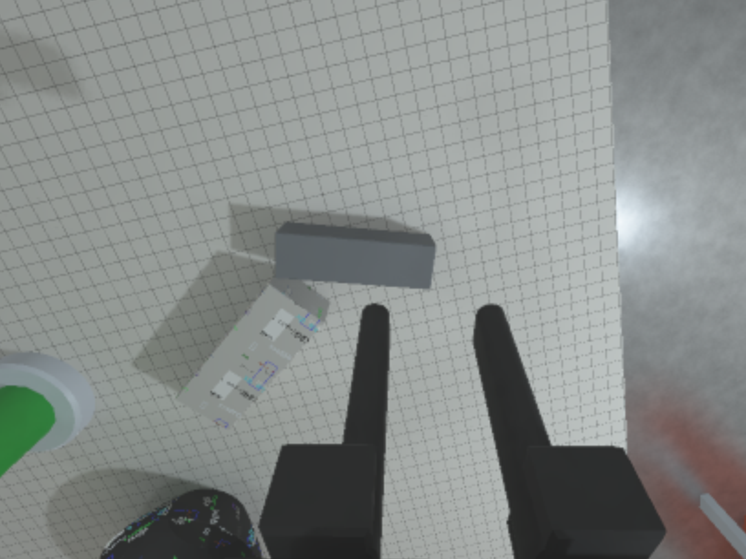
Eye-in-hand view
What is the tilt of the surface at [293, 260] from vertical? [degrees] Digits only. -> 90
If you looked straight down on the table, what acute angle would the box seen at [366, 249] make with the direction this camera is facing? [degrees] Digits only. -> 87
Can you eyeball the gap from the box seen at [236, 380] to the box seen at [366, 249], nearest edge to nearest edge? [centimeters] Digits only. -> 0.4
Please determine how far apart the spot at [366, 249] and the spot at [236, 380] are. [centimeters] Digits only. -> 14.6
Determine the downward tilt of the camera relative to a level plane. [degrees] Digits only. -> 69
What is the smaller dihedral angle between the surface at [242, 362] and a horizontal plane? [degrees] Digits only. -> 0
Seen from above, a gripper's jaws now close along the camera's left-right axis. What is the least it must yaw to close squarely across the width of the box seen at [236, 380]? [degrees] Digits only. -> 38
